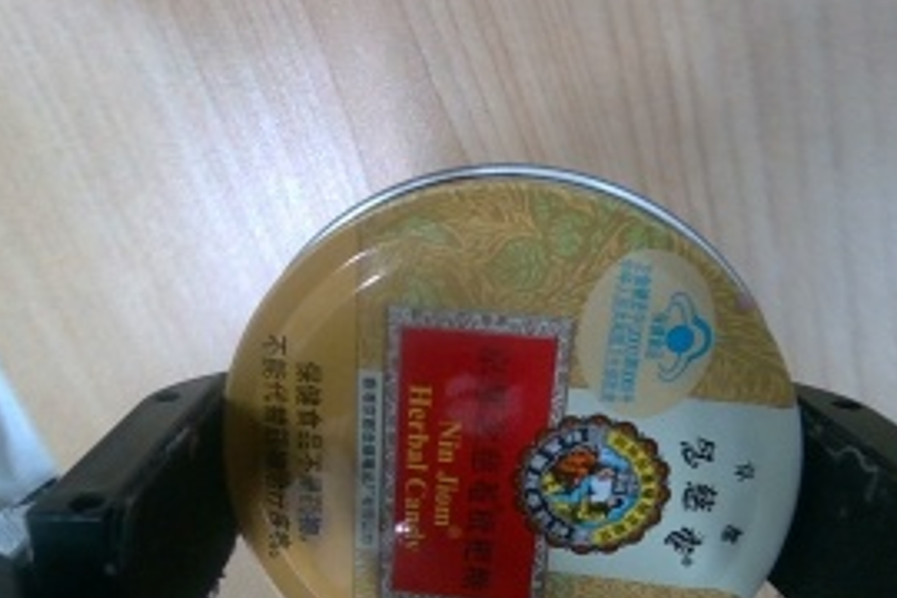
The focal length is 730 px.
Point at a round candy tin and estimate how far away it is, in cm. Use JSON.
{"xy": [513, 413], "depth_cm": 8.1}
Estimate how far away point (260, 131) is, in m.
0.17
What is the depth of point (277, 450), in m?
0.09
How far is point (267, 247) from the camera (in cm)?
17.6
